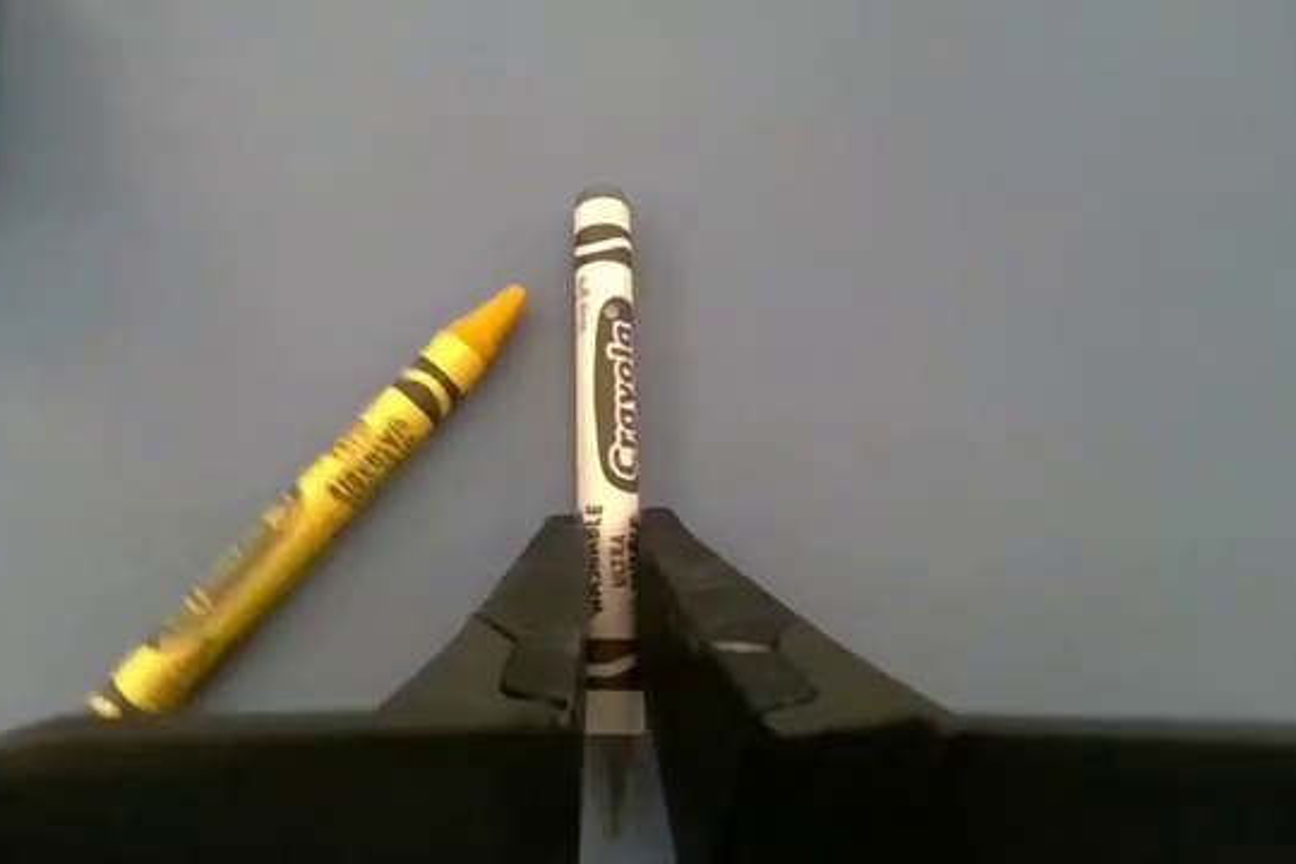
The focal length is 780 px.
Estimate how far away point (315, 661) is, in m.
0.104
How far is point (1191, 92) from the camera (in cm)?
12.1
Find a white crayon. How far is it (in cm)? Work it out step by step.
Pixel: (601, 219)
Edges: (601, 188), (613, 732)
Size in the image = √((613 − 601)² + (732 − 188)²) = 544 px
Physical size ≈ 7.7 cm
Distance from the camera = focal length × physical size / size in the image = 780 × 7.7 / 544 = 11.0 cm
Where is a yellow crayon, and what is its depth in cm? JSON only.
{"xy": [152, 682], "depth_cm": 9.9}
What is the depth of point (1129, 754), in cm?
3.4
